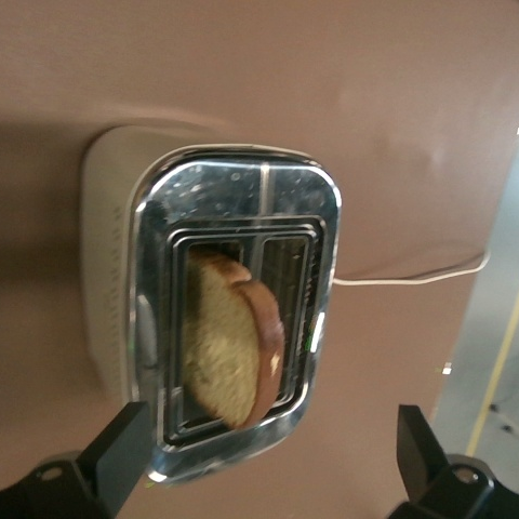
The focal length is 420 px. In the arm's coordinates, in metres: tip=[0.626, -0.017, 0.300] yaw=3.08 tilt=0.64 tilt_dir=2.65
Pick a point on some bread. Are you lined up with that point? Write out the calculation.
Bread: pixel (233, 332)
Spot straight below the gripper: (175, 300)
Gap right in the image ≈ 0.024 m
Gap up in the image ≈ -0.017 m
Image right, in the arm's axes = (cos(yaw), sin(yaw)) = (cos(3.08), sin(3.08)) = (-0.998, 0.062)
Image up, in the arm's axes = (-sin(yaw), cos(yaw)) = (-0.062, -0.998)
Move = gap right × image right + gap up × image up = 0.024 × (-0.998, 0.062) + (-0.017) × (-0.062, -0.998) = (-0.023, 0.018) m
Target = tip + move = (0.626, -0.017) + (-0.023, 0.018) = (0.603, 0.001) m
Length of the move = √((-0.023)² + 0.018²) = 0.029 m
Lined up (within 0.02 m)? 0.029 ≥ 0.02, so no
